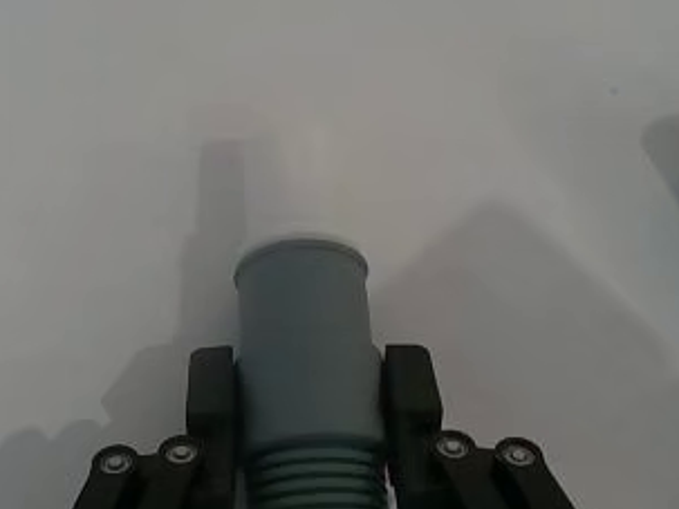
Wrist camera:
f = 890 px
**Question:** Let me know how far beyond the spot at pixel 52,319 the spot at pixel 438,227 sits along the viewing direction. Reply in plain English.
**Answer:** It's 3.4 cm farther away.

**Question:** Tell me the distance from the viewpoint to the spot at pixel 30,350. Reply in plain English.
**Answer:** 15.6 cm from the camera.

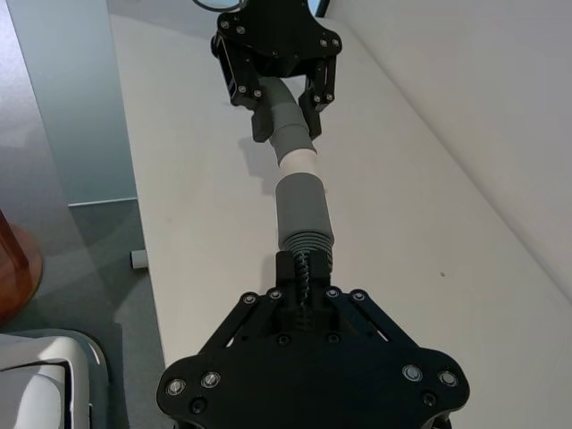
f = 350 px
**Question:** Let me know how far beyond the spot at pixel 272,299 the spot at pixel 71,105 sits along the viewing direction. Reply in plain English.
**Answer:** It's 74.9 cm farther away.

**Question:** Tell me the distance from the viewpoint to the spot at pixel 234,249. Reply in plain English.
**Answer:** 36.4 cm from the camera.

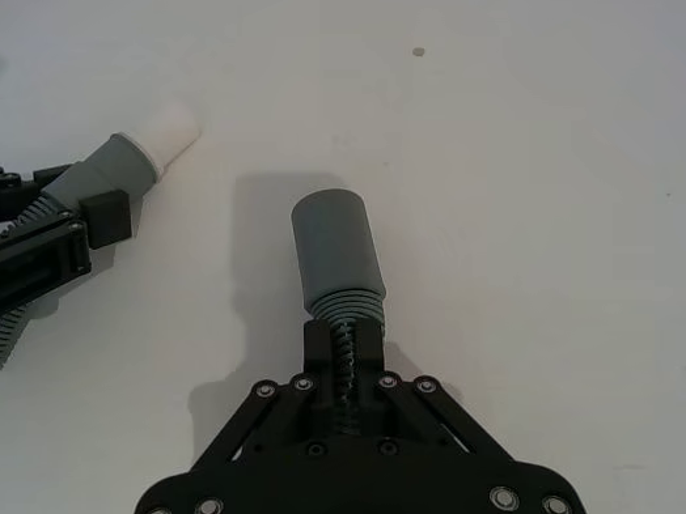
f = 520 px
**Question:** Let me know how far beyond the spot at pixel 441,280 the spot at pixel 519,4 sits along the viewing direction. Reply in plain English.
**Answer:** It's 4.1 cm farther away.

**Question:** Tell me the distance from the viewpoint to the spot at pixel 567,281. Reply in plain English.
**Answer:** 19.1 cm from the camera.

